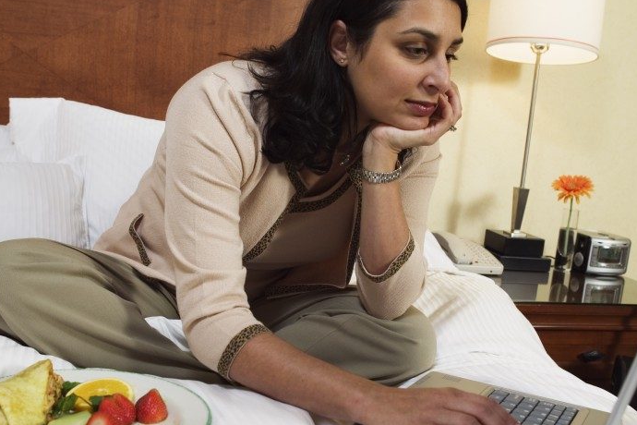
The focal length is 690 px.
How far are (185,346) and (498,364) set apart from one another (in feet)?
1.90

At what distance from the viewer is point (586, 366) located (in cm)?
209

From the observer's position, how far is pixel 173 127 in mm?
1168

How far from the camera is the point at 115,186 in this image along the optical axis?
1.77 meters

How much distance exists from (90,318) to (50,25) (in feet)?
4.13

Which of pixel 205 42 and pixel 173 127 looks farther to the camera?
pixel 205 42

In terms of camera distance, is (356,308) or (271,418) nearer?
(271,418)

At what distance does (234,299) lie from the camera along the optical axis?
1062mm

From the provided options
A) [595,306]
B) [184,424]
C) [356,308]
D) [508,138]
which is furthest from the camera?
[508,138]

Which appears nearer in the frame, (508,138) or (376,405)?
(376,405)

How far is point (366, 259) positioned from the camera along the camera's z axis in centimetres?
135

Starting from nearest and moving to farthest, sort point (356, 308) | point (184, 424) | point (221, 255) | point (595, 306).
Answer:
point (184, 424) → point (221, 255) → point (356, 308) → point (595, 306)

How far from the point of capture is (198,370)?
3.70ft

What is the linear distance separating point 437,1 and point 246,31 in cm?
111

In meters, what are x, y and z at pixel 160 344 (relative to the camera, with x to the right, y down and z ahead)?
(-0.26, 0.22, 1.15)

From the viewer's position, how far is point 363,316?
1270mm

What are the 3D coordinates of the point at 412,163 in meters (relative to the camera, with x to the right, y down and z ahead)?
(0.19, -0.10, 1.41)

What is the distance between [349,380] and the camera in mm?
948

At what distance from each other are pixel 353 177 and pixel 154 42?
3.51 feet

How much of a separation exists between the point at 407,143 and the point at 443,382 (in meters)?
0.44

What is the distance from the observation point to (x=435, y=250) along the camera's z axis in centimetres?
198

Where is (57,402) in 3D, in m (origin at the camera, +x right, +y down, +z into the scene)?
(-0.31, 0.23, 0.82)

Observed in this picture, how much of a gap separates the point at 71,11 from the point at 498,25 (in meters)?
1.32
